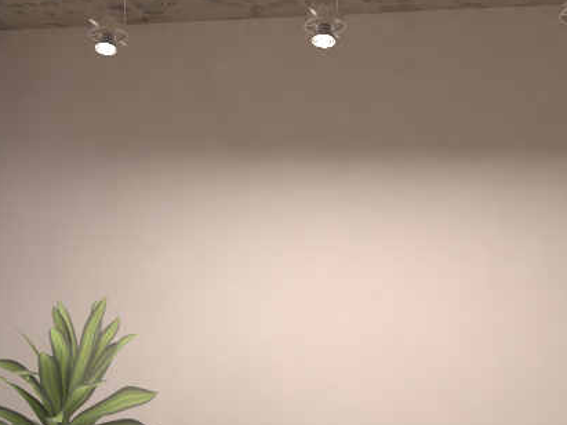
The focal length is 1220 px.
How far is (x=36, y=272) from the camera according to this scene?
5.19 metres

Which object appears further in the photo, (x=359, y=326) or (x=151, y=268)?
(x=151, y=268)

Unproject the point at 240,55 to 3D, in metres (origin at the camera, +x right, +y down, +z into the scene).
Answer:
(-0.18, -0.64, 5.04)

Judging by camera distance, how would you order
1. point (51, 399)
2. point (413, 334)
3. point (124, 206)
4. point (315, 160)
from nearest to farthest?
point (51, 399)
point (413, 334)
point (315, 160)
point (124, 206)

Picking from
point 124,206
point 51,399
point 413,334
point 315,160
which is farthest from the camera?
point 124,206

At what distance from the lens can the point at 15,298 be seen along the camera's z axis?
17.1 ft

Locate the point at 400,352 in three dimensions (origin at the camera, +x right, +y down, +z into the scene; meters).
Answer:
(0.43, 0.51, 4.43)

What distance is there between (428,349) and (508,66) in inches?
43.2

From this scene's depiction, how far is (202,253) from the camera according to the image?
4.88m

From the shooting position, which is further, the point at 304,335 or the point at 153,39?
the point at 153,39

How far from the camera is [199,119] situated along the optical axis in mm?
5048

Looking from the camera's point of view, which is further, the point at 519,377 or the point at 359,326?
the point at 359,326

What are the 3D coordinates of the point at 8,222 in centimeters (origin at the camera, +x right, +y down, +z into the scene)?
(-119, 5, 532)

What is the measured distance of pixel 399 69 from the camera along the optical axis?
4724 millimetres

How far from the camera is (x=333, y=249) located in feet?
15.2

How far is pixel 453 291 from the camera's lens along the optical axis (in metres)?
4.40

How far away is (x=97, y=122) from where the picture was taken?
526 cm

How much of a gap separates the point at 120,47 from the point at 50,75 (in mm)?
365

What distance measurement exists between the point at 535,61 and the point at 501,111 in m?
0.22

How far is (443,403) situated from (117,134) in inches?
72.8

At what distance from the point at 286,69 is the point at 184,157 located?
0.56m

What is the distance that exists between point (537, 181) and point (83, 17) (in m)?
2.13

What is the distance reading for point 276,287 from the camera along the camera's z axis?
4706mm
